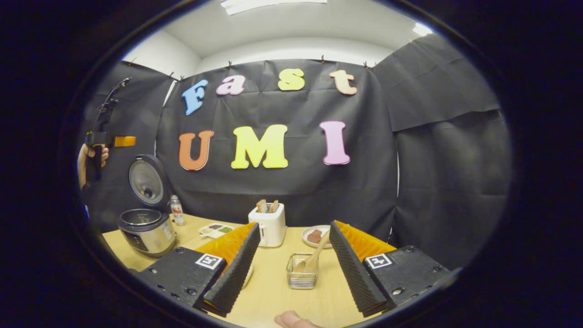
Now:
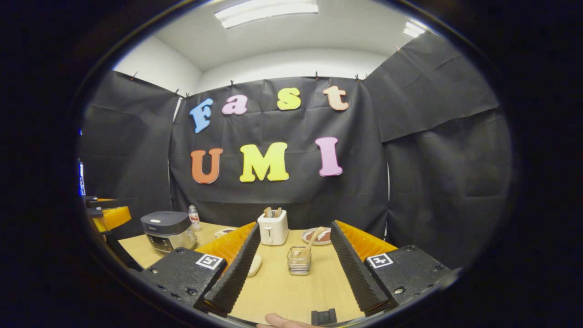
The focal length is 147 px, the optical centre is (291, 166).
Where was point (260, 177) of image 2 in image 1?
[255, 164]
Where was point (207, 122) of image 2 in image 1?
[199, 103]
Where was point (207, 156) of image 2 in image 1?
[197, 139]
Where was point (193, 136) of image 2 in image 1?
[183, 119]
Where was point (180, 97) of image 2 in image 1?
[174, 80]
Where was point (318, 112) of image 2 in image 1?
[323, 95]
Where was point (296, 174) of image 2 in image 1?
[297, 161]
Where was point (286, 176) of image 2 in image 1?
[284, 164]
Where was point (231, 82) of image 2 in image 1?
[229, 63]
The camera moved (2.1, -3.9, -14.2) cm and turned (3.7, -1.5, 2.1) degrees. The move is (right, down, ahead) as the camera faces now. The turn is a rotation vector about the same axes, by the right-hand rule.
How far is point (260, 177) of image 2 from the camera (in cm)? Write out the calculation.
Match in image 1: (255, 164)
Lens distortion: small
Corrected for the turn = (255, 164) rotated by (-3.7, 1.5, -2.1) degrees = (259, 175)
Shift in y = 175 − 177 = -2 px, too small to triangulate
Estimated depth ≈ 103.3 cm
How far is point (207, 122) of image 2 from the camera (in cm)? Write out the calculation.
Match in image 1: (199, 103)
Lens distortion: too large to triangulate
Estimated depth ≈ 110.9 cm
